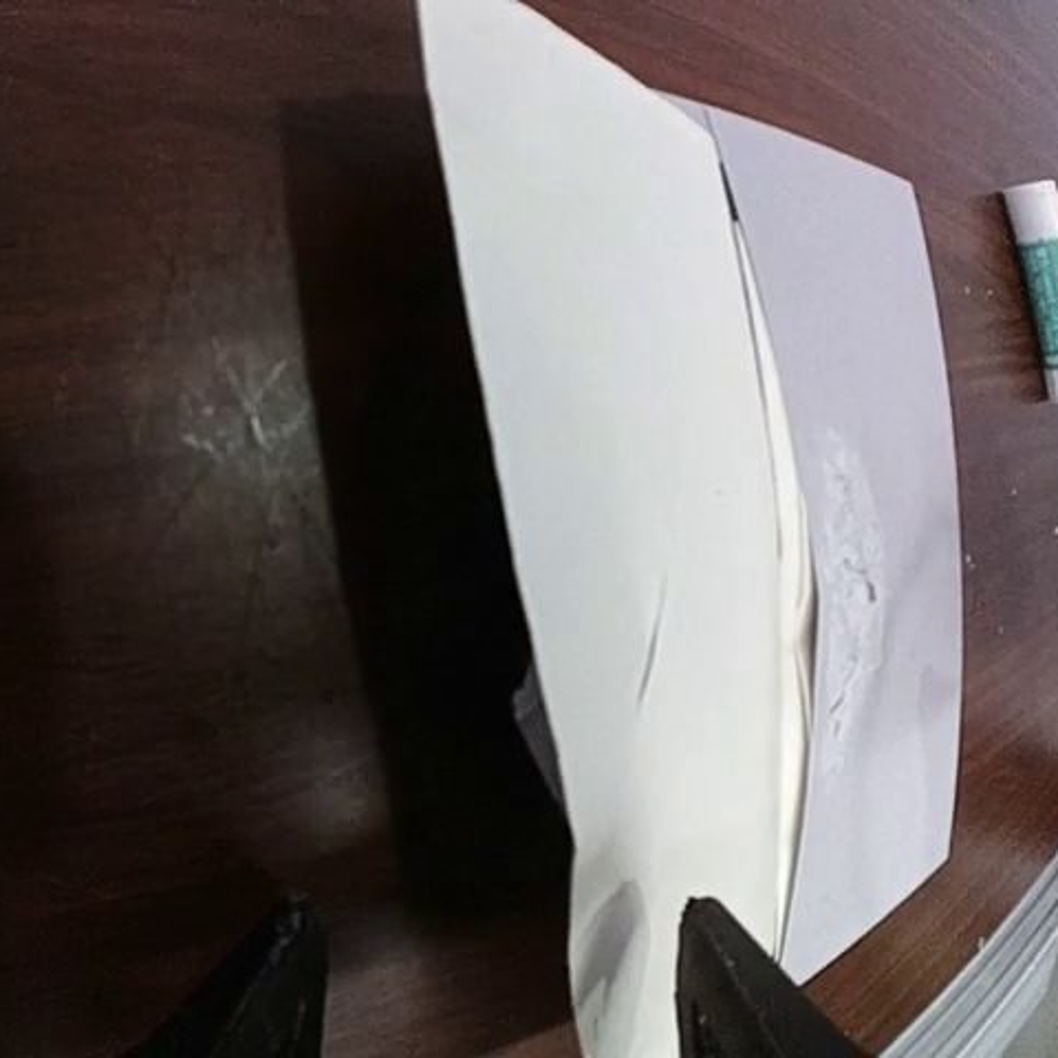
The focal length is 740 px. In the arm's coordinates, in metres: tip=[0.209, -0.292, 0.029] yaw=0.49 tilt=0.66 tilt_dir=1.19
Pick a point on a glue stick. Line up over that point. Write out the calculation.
Glue stick: at (1034, 203)
Spot straight below the gripper: (426, 873)
Gap right in the picture ≈ 0.242 m
Gap up in the picture ≈ 0.185 m
Picture right, in the arm's axes = (cos(yaw), sin(yaw)) = (cos(0.49), sin(0.49)) = (0.882, 0.471)
Picture up, in the arm's axes = (-sin(yaw), cos(yaw)) = (-0.471, 0.882)
Move = gap right × picture right + gap up × picture up = 0.242 × (0.882, 0.471) + 0.185 × (-0.471, 0.882) = (0.126, 0.277) m
Target = tip + move = (0.209, -0.292) + (0.126, 0.277) = (0.335, -0.015) m
Length of the move = √(0.126² + 0.277²) = 0.304 m
Lined up to begin with (within 0.02 m)? 0.304 ≥ 0.02, so no
